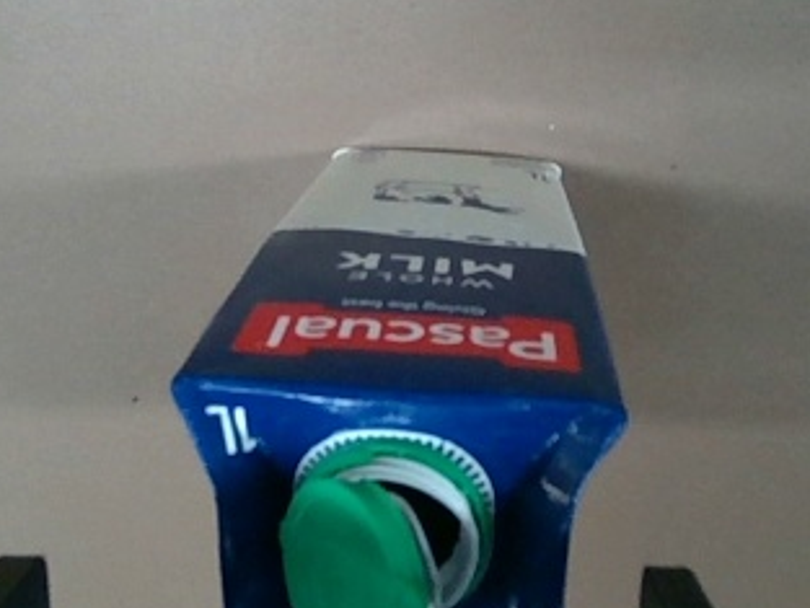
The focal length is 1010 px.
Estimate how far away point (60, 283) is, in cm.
35.4
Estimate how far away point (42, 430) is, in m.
0.372
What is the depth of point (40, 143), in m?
0.340
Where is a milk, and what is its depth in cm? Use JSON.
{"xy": [397, 505], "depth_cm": 13.9}
